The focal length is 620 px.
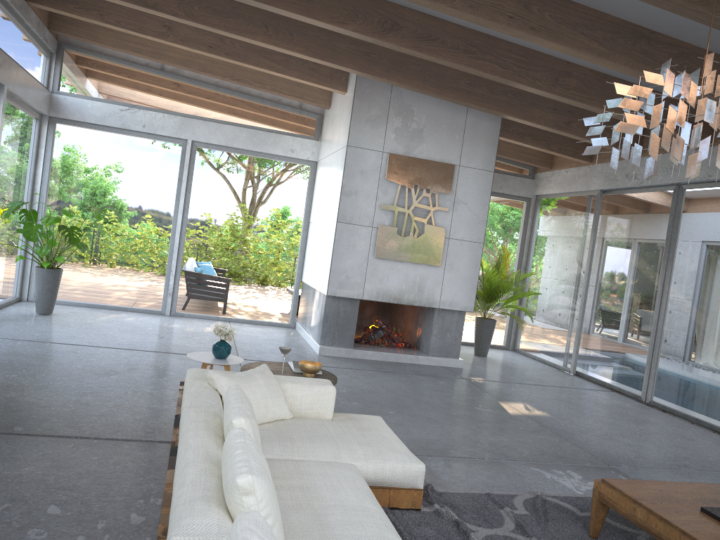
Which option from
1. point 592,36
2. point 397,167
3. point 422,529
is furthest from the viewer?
point 397,167

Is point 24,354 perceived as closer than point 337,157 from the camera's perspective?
Yes

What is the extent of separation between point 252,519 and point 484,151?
722cm

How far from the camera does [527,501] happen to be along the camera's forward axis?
3.91 metres

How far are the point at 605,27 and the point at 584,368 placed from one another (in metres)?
5.26

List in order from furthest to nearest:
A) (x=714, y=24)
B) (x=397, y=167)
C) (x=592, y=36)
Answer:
(x=397, y=167)
(x=592, y=36)
(x=714, y=24)

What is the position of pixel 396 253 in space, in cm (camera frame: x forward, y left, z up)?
(808, -48, 21)

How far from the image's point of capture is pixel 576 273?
9.40 m

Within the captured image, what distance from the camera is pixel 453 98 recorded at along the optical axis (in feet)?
24.6

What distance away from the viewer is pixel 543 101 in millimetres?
7805

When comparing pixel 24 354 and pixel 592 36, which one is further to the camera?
pixel 24 354

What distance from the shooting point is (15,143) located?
7.98m

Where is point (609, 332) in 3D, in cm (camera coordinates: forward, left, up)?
(864, -345, -86)

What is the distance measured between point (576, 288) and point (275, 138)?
5.14 m

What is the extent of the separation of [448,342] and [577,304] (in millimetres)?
2219

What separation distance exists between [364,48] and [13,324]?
5.17 metres

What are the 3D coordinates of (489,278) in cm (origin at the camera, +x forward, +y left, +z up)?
(972, -201, -14)

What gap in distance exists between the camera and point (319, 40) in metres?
7.08

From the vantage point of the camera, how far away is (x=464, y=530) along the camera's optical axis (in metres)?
3.31

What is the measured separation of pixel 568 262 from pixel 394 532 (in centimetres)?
779

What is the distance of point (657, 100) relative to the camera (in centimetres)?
684

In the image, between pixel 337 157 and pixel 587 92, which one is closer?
pixel 587 92

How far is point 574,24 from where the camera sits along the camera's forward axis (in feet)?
17.2
